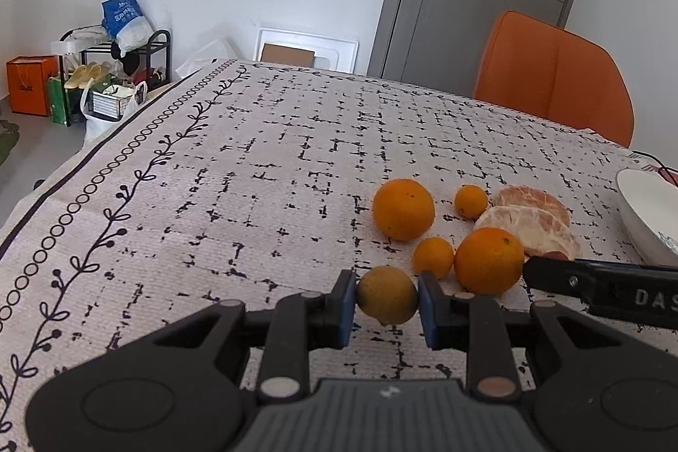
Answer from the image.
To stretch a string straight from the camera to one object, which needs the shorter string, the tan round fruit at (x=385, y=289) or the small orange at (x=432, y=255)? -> The tan round fruit.
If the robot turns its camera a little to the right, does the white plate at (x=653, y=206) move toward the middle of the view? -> Yes.
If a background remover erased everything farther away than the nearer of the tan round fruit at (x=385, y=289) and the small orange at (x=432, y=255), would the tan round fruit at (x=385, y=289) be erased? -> No.
